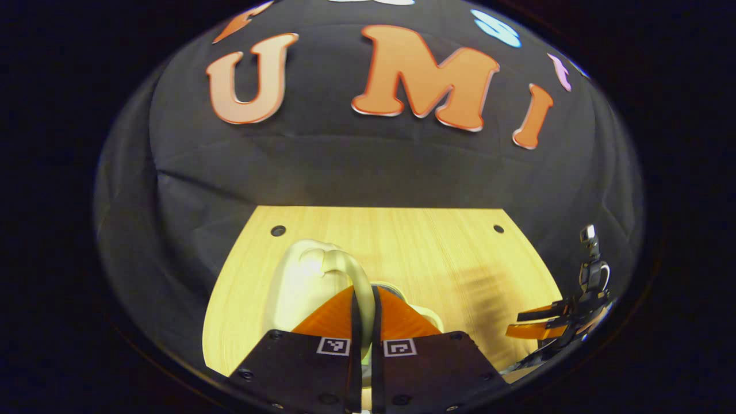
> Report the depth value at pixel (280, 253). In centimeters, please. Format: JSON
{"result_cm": 52.9}
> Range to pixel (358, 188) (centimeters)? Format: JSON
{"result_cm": 60.7}
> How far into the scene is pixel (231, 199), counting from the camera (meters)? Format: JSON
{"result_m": 0.598}
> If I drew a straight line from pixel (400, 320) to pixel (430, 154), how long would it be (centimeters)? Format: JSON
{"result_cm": 52.1}
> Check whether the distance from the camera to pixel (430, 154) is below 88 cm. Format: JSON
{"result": true}
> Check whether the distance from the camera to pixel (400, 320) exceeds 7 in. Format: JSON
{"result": false}
